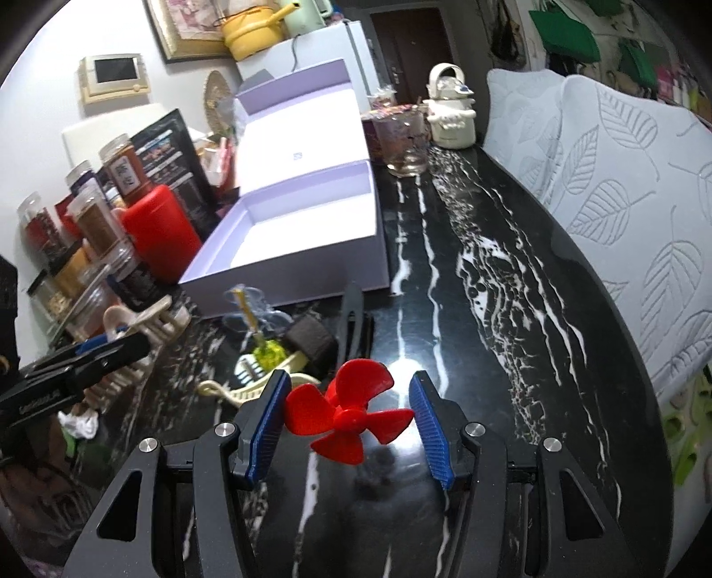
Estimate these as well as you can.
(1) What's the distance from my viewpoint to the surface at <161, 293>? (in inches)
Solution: About 14.6in
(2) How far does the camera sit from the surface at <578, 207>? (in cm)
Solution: About 30.8cm
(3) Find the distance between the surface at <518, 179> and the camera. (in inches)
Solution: About 23.7in
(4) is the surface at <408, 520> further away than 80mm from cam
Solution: Yes
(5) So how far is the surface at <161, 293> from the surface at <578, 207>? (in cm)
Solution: About 68.0cm
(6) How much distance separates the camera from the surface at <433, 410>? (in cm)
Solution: About 8.4cm
